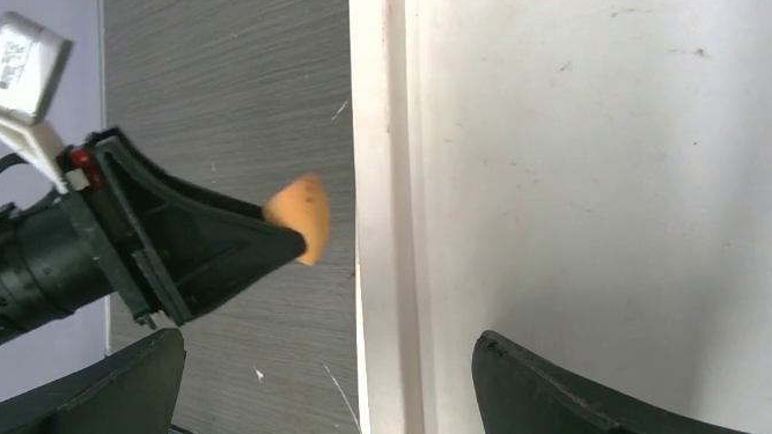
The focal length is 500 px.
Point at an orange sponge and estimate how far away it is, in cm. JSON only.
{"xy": [298, 208], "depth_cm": 29.2}
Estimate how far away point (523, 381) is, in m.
0.11
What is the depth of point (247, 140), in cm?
54.5
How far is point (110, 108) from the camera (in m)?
0.71
